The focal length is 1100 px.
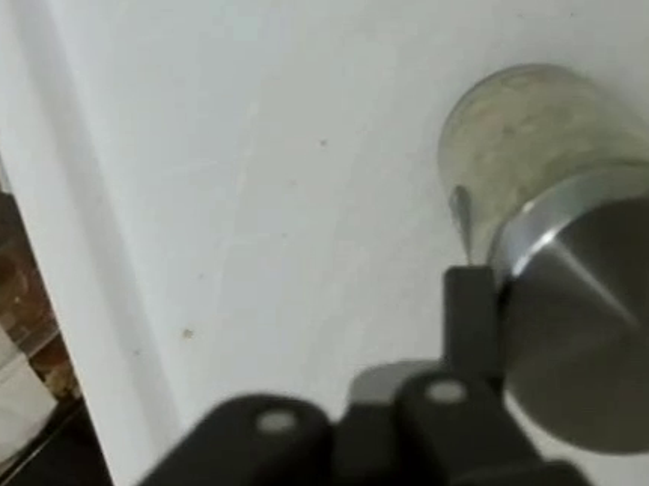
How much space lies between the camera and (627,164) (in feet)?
0.557

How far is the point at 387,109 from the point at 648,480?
0.397 feet

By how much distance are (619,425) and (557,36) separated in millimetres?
105

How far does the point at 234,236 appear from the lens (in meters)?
0.258

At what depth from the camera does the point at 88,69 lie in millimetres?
244

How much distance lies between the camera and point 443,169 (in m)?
0.245

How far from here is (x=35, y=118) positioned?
9.80 inches

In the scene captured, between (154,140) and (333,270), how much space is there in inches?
1.98

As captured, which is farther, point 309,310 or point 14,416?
point 14,416

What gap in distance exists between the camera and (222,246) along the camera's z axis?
0.849 feet

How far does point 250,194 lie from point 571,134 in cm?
8.6

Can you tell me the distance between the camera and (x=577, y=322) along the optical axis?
0.532 feet

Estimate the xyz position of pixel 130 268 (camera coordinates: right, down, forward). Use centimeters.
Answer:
(-4.4, 0.6, 26.2)

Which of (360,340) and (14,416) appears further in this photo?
(14,416)

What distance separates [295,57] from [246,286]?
0.183ft

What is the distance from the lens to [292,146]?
0.818ft

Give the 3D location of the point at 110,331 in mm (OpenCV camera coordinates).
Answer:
(-50, 21, 268)

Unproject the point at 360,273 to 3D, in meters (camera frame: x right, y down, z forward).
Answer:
(0.009, 0.007, 0.260)

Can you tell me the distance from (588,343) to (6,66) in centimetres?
14.5

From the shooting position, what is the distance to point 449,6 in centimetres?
23.7
